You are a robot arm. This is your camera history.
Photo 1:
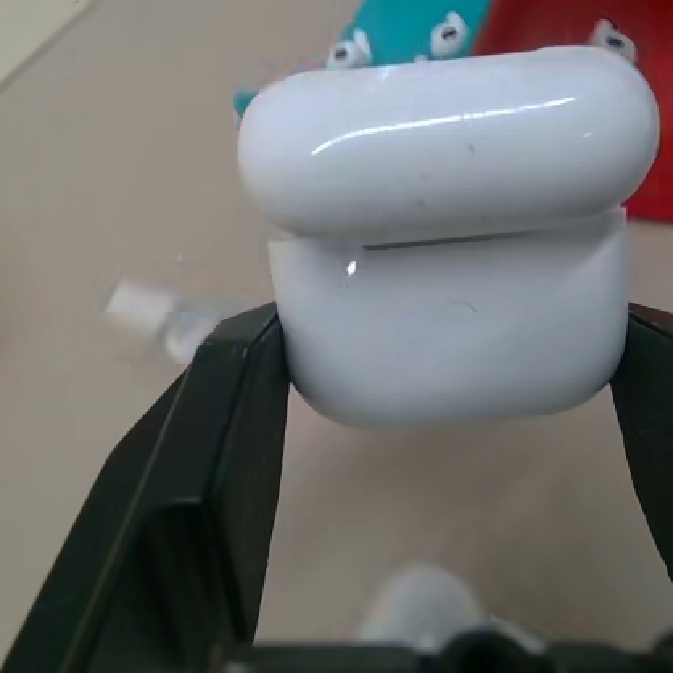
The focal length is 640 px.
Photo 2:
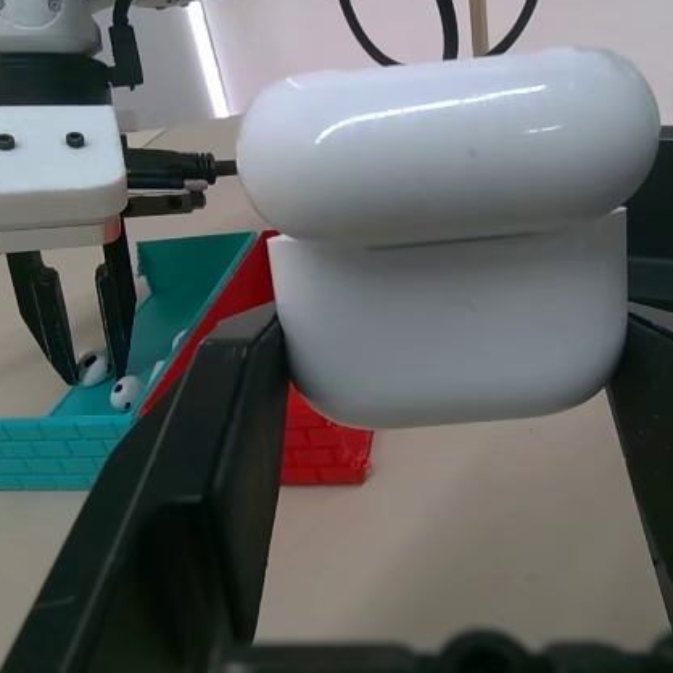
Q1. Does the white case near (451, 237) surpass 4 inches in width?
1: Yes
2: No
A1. 2

